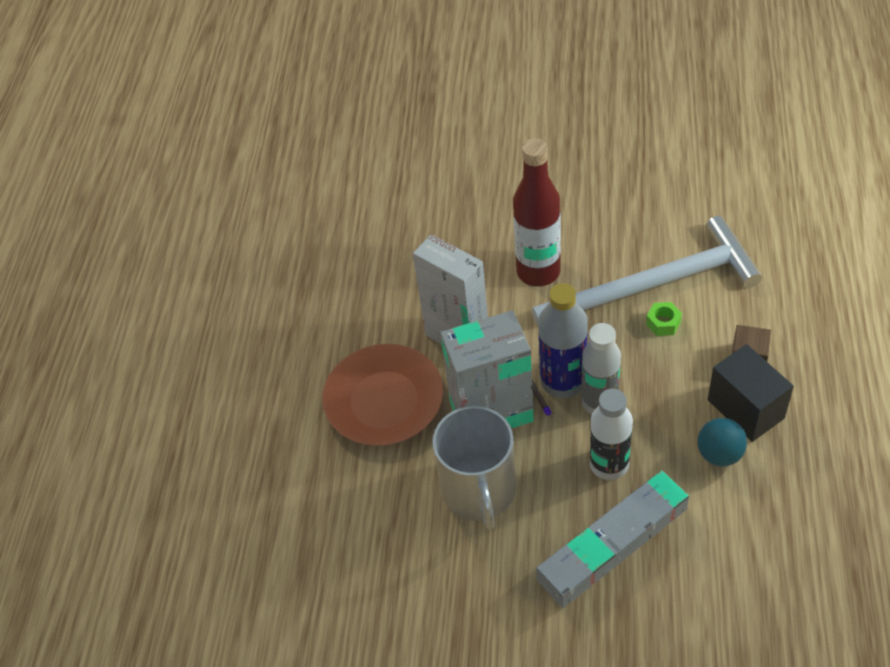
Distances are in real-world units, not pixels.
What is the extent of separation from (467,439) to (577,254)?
0.348 metres

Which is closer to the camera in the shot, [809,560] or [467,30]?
[809,560]

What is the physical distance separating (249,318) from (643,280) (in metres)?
0.528

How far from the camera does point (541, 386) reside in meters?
1.487

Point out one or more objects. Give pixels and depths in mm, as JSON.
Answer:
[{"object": "mug", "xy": [475, 452], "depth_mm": 1427}, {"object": "bottle", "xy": [610, 436], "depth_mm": 1322}]

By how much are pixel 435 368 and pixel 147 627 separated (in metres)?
0.462

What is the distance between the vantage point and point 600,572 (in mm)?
1312

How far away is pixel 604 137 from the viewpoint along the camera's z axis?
173.6 cm

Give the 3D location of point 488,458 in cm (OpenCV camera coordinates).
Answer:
(5.2, 15.1, 142.7)

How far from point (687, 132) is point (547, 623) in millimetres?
786

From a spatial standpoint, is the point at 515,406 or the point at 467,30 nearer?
the point at 515,406

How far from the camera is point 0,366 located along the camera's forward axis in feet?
5.174

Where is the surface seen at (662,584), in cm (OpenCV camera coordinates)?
(24.3, 28.1, 131.7)

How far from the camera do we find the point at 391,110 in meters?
1.808

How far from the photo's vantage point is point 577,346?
4.570 ft

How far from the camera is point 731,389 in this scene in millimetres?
1389

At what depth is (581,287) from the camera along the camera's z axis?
5.169 feet
